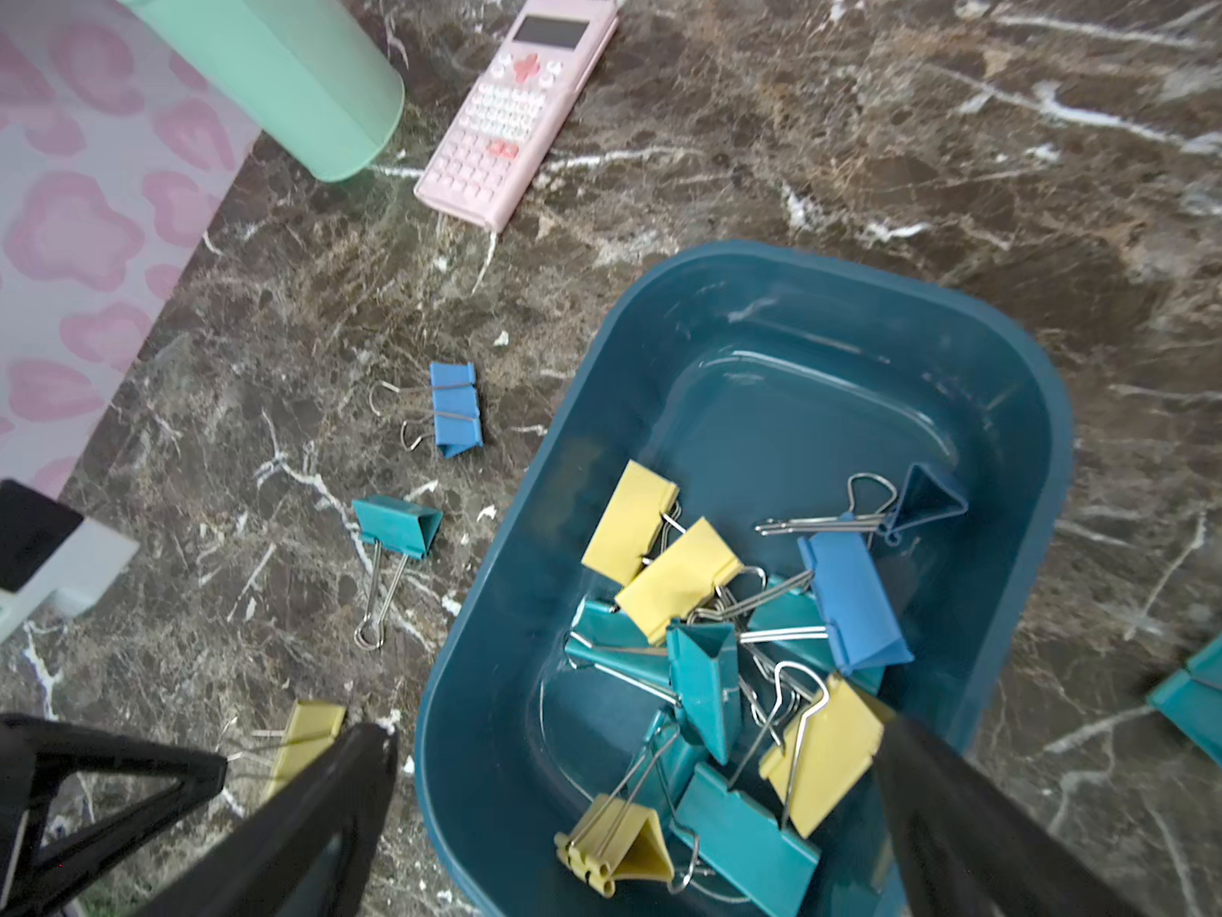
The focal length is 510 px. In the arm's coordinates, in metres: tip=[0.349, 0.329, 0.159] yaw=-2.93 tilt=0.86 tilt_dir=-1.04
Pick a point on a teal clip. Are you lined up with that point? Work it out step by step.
Teal clip: at (758, 854)
Spot straight below the gripper: (733, 702)
Gap right in the image: about 0.005 m
Gap up in the image: about -0.049 m
Image right, in the arm's axes = (cos(yaw), sin(yaw)) = (cos(-2.93), sin(-2.93)) = (-0.978, -0.210)
Image up, in the arm's axes = (-sin(yaw), cos(yaw)) = (0.210, -0.978)
Move = gap right * image right + gap up * image up = 0.005 * (-0.978, -0.210) + (-0.049) * (0.210, -0.978) = (-0.015, 0.047) m
New position = tip + move = (0.349, 0.329) + (-0.015, 0.047) = (0.334, 0.376) m
Distance to move = sqrt((-0.015)^2 + 0.047^2) = 0.049 m
Lined up (within 0.02 m)? 0.049 >= 0.02, so no
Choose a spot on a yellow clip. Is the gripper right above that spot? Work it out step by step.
Yellow clip: at (645, 494)
Spot straight below the gripper: (733, 702)
Gap right in the image: about -0.036 m
Gap up in the image: about 0.081 m
Image right, in the arm's axes = (cos(yaw), sin(yaw)) = (cos(-2.93), sin(-2.93)) = (-0.978, -0.210)
Image up, in the arm's axes = (-sin(yaw), cos(yaw)) = (0.210, -0.978)
Move = gap right * image right + gap up * image up = -0.036 * (-0.978, -0.210) + 0.081 * (0.210, -0.978) = (0.052, -0.072) m
New position = tip + move = (0.349, 0.329) + (0.052, -0.072) = (0.401, 0.257) m
Distance to move = sqrt(0.052^2 + (-0.072)^2) = 0.089 m
Lined up (within 0.02 m)? 0.089 >= 0.02, so no
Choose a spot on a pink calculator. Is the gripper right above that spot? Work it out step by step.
Pink calculator: at (518, 103)
Spot straight below the gripper: (733, 702)
Gap right in the image: about -0.120 m
Gap up in the image: about 0.339 m
Image right, in the arm's axes = (cos(yaw), sin(yaw)) = (cos(-2.93), sin(-2.93)) = (-0.978, -0.210)
Image up, in the arm's axes = (-sin(yaw), cos(yaw)) = (0.210, -0.978)
Move = gap right * image right + gap up * image up = -0.120 * (-0.978, -0.210) + 0.339 * (0.210, -0.978) = (0.189, -0.306) m
New position = tip + move = (0.349, 0.329) + (0.189, -0.306) = (0.538, 0.023) m
Distance to move = sqrt(0.189^2 + (-0.306)^2) = 0.360 m
Lined up (within 0.02 m)? 0.360 >= 0.02, so no
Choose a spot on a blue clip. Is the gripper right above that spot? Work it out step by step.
Blue clip: at (452, 380)
Spot straight below the gripper: (733, 702)
Gap right in the image: about -0.157 m
Gap up in the image: about 0.160 m
Image right, in the arm's axes = (cos(yaw), sin(yaw)) = (cos(-2.93), sin(-2.93)) = (-0.978, -0.210)
Image up, in the arm's axes = (-sin(yaw), cos(yaw)) = (0.210, -0.978)
Move = gap right * image right + gap up * image up = -0.157 * (-0.978, -0.210) + 0.160 * (0.210, -0.978) = (0.187, -0.124) m
New position = tip + move = (0.349, 0.329) + (0.187, -0.124) = (0.536, 0.205) m
Distance to move = sqrt(0.187^2 + (-0.124)^2) = 0.224 m
Lined up (within 0.02 m)? 0.224 >= 0.02, so no
